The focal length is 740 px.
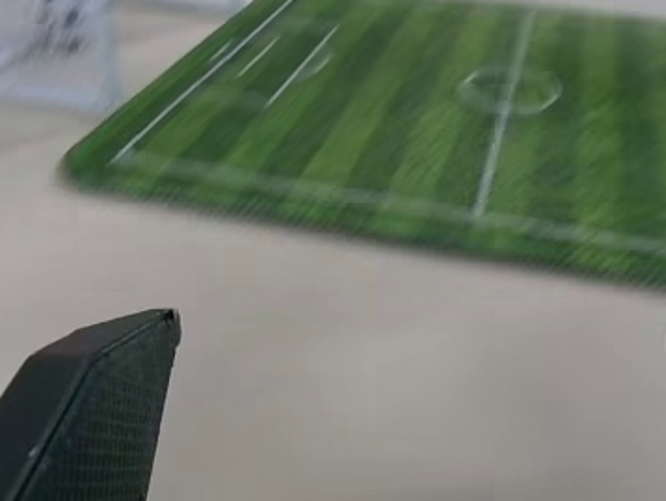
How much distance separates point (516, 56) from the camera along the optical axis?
0.270m

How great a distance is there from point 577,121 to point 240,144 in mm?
103

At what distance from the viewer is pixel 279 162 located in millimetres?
206

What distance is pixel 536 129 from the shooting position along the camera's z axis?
0.222m

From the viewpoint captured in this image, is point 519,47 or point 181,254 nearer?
point 181,254

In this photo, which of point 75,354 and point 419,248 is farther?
point 419,248

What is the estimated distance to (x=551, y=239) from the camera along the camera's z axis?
0.176m

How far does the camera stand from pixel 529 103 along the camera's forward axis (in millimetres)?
237

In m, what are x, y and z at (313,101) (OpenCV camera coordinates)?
(-0.006, -0.047, 0.238)

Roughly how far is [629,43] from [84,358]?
0.267 metres

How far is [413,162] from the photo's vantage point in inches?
8.10

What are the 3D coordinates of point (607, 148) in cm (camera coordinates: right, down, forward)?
(8.1, -3.0, 21.3)

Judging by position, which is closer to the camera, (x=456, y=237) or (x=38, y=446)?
(x=38, y=446)

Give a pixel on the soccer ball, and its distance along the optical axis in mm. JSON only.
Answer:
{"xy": [62, 17], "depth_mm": 265}

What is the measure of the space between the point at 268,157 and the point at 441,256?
0.205 feet

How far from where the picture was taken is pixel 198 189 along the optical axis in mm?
196

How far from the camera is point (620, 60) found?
0.269 m

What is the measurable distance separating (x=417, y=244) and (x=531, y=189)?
0.040m
